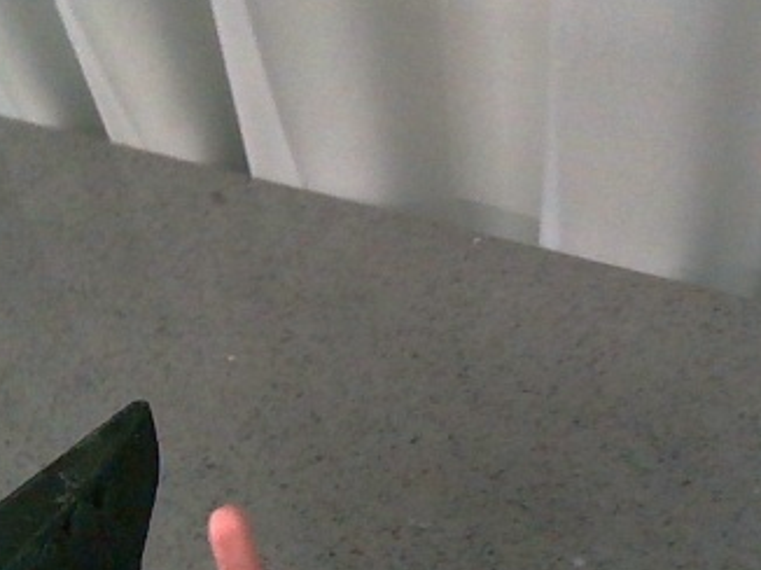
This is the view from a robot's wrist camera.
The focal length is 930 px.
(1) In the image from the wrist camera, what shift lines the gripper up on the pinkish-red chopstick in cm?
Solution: left by 5.1 cm; down by 7.7 cm
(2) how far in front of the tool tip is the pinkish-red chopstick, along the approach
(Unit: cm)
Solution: 4.9 cm
